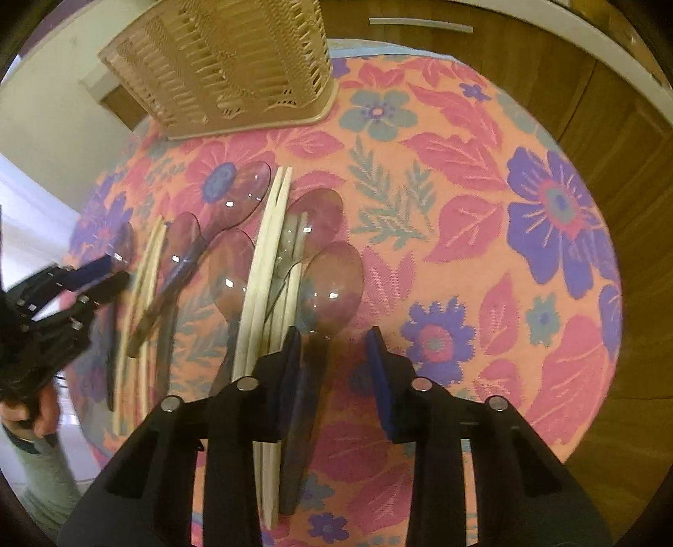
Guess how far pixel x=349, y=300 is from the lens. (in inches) roughly 5.3 inches
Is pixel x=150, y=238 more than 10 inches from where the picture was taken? nope
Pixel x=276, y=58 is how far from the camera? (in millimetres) roughly 121 millimetres
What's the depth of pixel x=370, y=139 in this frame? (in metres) roughly 0.165 metres
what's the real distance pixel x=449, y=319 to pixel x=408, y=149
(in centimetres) roughly 11.4 centimetres
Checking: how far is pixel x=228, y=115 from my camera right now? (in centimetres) roughly 17.4 centimetres
